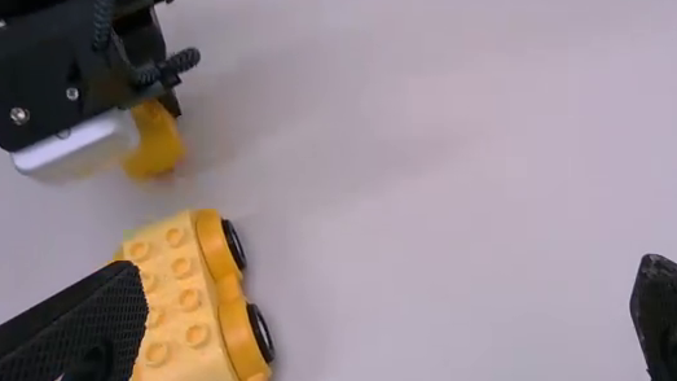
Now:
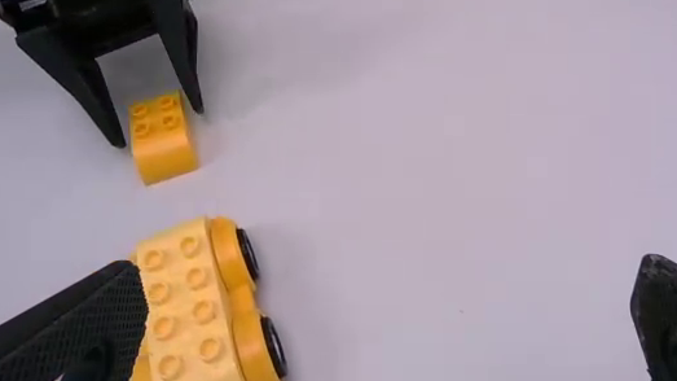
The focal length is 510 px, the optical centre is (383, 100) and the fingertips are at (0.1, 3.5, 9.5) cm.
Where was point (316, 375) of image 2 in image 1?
[303, 359]
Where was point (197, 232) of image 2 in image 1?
[182, 224]
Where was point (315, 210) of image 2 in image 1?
[300, 201]
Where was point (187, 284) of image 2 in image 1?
[172, 273]
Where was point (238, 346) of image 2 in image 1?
[225, 332]
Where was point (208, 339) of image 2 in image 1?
[194, 325]
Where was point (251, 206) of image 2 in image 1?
[238, 200]
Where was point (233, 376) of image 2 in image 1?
[220, 361]
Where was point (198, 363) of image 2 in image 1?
[185, 349]
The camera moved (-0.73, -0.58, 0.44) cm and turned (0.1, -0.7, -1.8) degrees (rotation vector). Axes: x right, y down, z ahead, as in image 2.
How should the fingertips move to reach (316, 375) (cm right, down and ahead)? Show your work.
In image 1: (303, 359)
Lens distortion: small
Corrected for the turn = (303, 359) rotated by (-0.1, 0.7, 1.8) degrees = (301, 357)
Disparity in y = 357 − 375 = -18 px
Pixels from centre = 357 − 100 = 257 px
Depth = (focal length × move down − pixels from centre × move ahead) ÷ disparity = (510 × (-0.58) − 257 × 0.44) ÷ (-18) = (-295.8 − 113.08) ÷ (-18) = -408.88 ÷ (-18) = 22.7 cm
Right of the camera = (x − centre x) × depth ÷ focal length = (316 − 383) × 22.7 ÷ 510 = -3.0 cm
Down from the camera = (y − centre y) × depth ÷ focal length = (375 − 100) × 22.7 ÷ 510 = 12.2 cm
From the fingertips = (right, down, depth) − fingertips = (-3.0, 12.2, 22.7) − (0.1, 3.5, 9.5) = (-3.1, 8.7, 13.2) cm
Is that point where the fingertips would close? no
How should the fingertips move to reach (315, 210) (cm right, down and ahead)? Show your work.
In image 1: (300, 201)
Lens distortion: small
Corrected for the turn = (300, 201) rotated by (-0.1, 0.7, 1.8) degrees = (303, 199)
Disparity in x = 303 − 315 = -12 px
Pixels from centre = 303 − 383 = -80 px
Depth = (focal length × move right − pixels from centre × move ahead) ÷ disparity = (510 × (-0.73) − (-80) × 0.44) ÷ (-12) = (-372.3 − (-35.2)) ÷ (-12) = -337.1 ÷ (-12) = 28.1 cm
Right of the camera = (x − centre x) × depth ÷ focal length = (315 − 383) × 28.1 ÷ 510 = -3.7 cm
Down from the camera = (y − centre y) × depth ÷ focal length = (210 − 100) × 28.1 ÷ 510 = 6.1 cm
From the fingertips = (right, down, depth) − fingertips = (-3.7, 6.1, 28.1) − (0.1, 3.5, 9.5) = (-3.8, 2.6, 18.6) cm
Is that point where the fingertips would close? no
